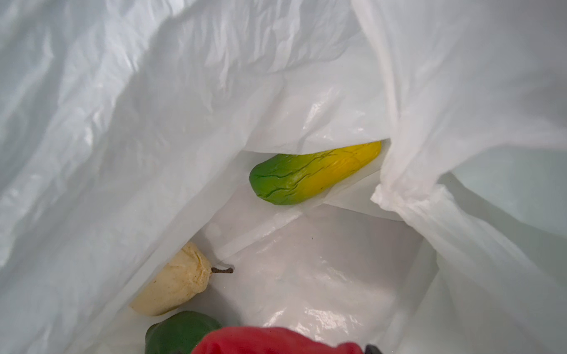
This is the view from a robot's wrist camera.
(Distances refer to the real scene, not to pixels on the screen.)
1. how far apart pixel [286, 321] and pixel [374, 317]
Just about 3.0 inches.
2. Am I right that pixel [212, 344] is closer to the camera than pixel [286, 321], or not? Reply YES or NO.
YES.
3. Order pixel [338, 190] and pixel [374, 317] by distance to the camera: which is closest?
Pixel [374, 317] is in front.
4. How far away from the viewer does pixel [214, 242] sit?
Pixel [214, 242] sits about 11.5 inches away.
